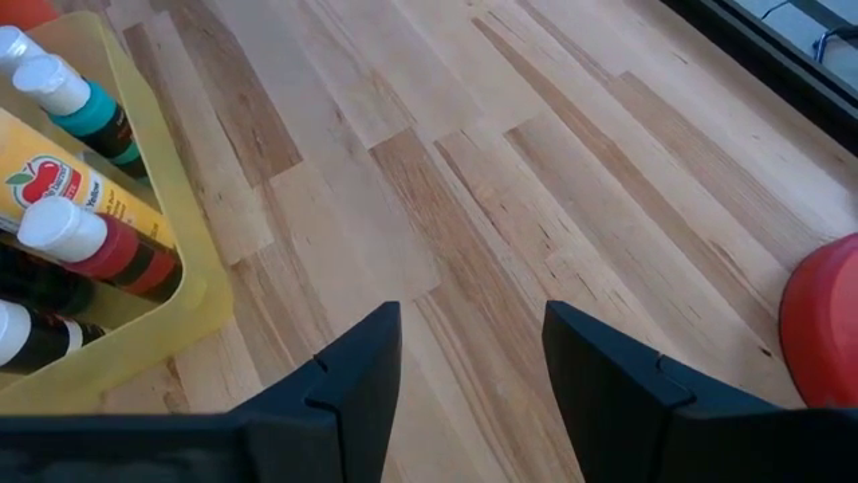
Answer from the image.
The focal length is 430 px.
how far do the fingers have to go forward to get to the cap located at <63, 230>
about 93 mm

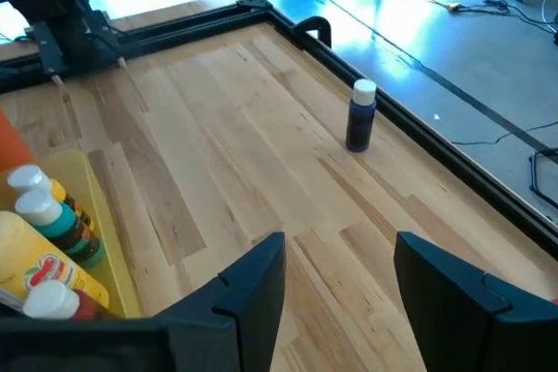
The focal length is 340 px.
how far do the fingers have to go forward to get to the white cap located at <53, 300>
about 95 mm

